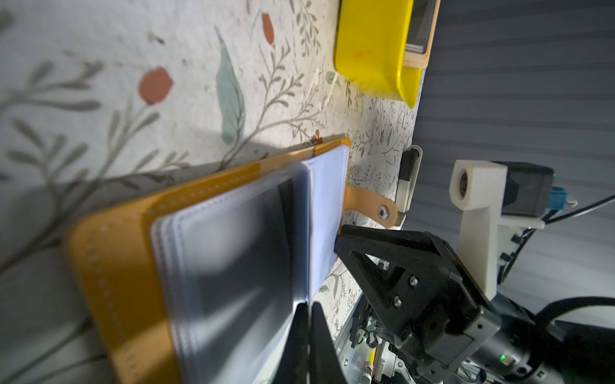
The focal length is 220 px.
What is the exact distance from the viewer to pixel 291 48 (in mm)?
97

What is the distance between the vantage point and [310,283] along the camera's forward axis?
0.404ft

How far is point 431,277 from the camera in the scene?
15.2 cm

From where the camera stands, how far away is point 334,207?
0.157 metres

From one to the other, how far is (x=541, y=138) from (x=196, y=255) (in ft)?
2.427

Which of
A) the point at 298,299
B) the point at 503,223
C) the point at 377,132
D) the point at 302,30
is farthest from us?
the point at 377,132

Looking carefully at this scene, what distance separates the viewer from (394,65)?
0.340 ft

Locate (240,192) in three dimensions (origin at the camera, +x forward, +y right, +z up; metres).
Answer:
(0.074, -0.023, 0.000)

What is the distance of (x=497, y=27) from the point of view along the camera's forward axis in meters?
0.518

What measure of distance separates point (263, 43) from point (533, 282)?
0.791 m

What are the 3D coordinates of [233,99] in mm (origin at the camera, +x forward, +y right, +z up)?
(76, -26, 30)

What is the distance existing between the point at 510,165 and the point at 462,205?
0.036 metres

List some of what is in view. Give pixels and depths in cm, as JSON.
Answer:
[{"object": "yellow tray", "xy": [369, 50], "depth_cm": 11.0}]

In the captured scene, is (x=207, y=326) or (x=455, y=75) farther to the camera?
(x=455, y=75)

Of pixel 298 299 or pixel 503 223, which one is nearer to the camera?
pixel 298 299

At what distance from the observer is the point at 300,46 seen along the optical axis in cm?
10.2

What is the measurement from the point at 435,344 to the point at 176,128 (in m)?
0.186

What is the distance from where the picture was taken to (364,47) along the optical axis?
112 mm
